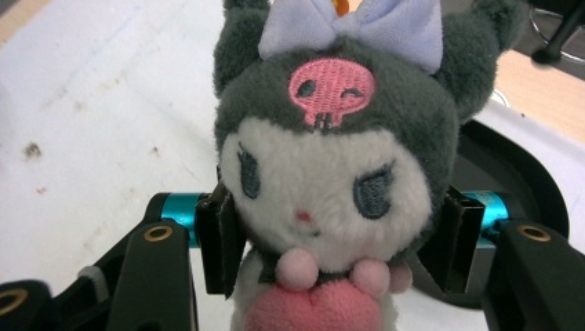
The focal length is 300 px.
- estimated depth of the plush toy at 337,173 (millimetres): 66
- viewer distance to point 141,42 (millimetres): 382
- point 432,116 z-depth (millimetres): 67
